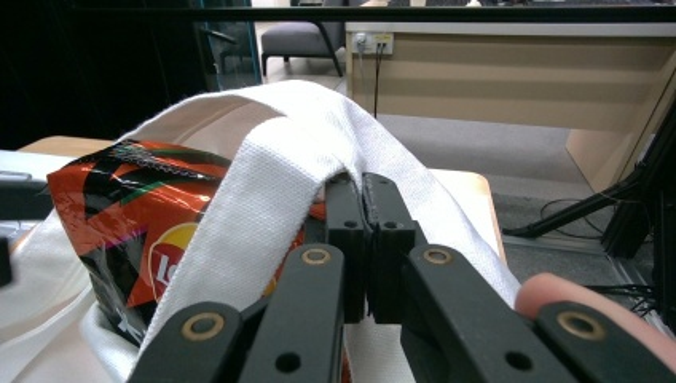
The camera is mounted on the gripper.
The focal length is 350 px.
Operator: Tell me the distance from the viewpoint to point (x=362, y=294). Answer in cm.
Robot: 8.6 cm, roughly.
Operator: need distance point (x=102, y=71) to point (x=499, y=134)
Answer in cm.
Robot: Around 214.0 cm.
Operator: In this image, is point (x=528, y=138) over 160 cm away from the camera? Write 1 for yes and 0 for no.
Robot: 1
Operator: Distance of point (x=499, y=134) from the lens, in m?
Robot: Roughly 2.174 m from the viewpoint.
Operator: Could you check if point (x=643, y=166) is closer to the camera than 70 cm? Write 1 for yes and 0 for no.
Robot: 0
